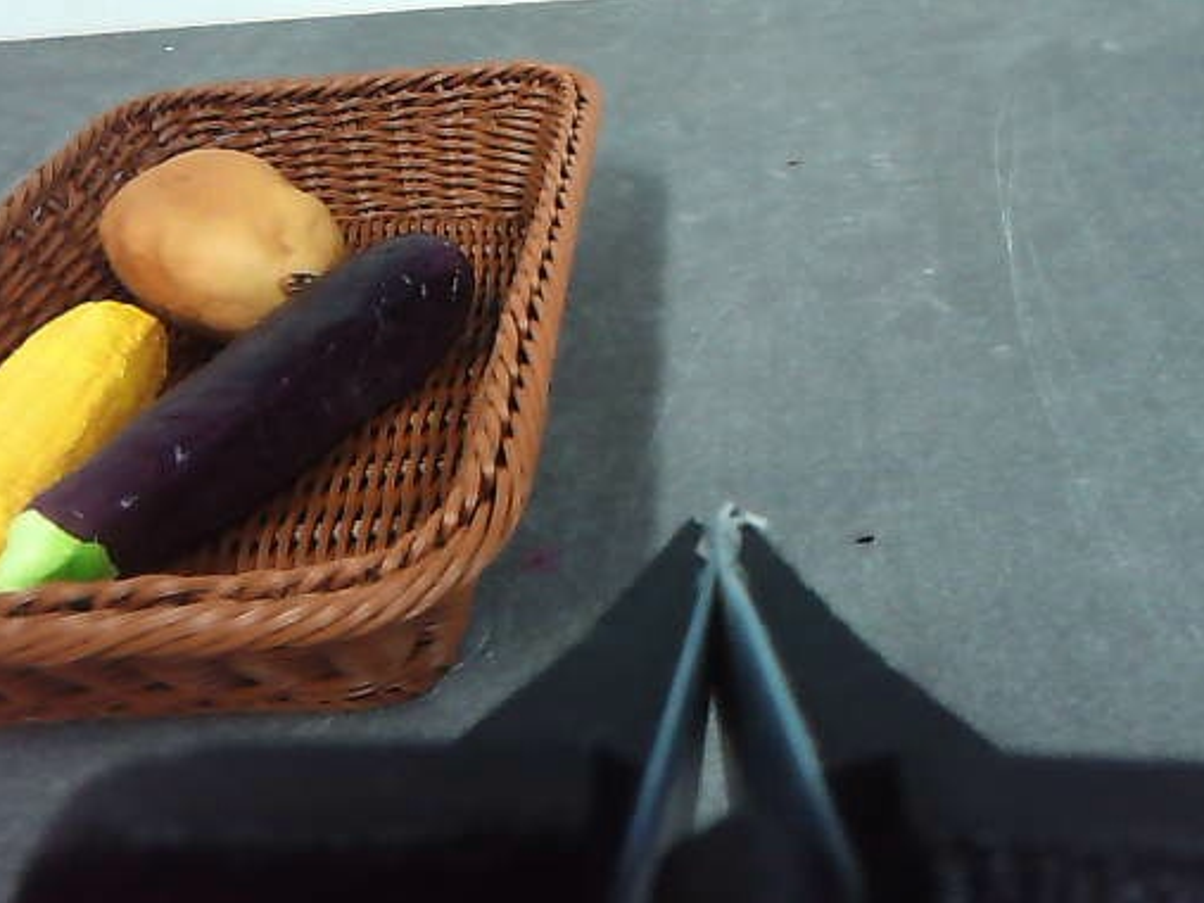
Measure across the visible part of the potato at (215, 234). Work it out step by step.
Real size ≈ 5.7 cm
Endpoints: (133, 296), (287, 181)
Size in the image = √((287 − 133)² + (296 − 181)²) = 192 px
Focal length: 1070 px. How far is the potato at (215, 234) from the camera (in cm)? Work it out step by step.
Distance = focal length × real size / size in the image = 1070 × 5.7 / 192 = 31.8 cm
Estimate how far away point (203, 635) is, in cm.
20.7
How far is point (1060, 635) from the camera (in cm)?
26.1
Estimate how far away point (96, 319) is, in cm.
31.5
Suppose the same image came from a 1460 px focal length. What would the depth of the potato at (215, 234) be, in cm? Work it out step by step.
Distance = focal length × real size / size in the image = 1460 × 5.7 / 192 = 43.3 cm
